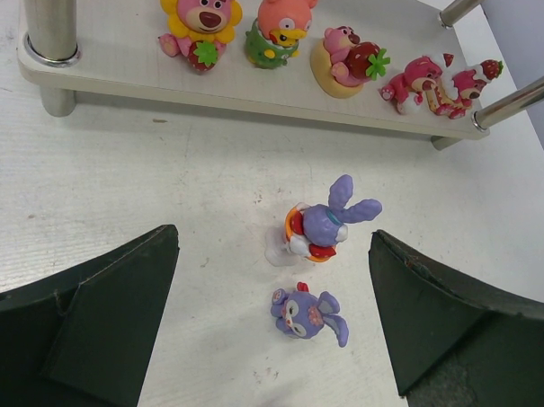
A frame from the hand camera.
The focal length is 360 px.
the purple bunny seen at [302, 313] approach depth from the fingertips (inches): 0.7
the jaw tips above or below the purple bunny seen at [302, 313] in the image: above
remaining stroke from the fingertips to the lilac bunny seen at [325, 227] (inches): 2.8
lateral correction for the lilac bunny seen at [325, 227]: right
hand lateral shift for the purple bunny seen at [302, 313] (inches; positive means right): 0.7
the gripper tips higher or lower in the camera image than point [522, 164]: lower
